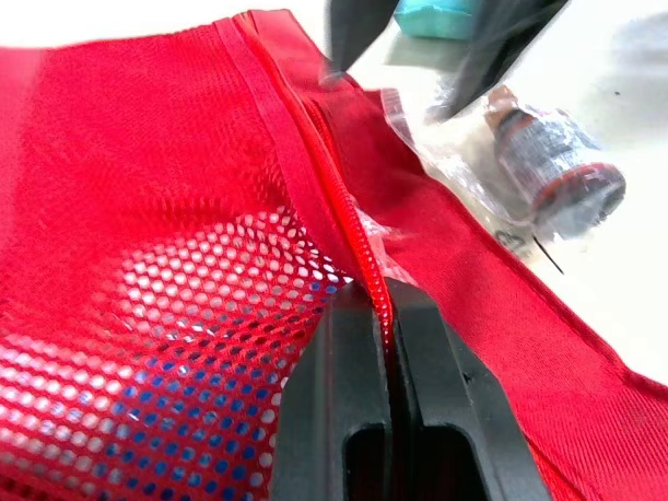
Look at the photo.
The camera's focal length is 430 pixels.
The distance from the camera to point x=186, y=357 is 10.1 cm.
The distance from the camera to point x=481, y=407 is 6.0 cm.
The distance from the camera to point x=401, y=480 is 6.1 cm.
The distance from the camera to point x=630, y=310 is 11.8 cm.
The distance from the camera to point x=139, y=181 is 13.2 cm.
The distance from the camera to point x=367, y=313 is 7.2 cm.
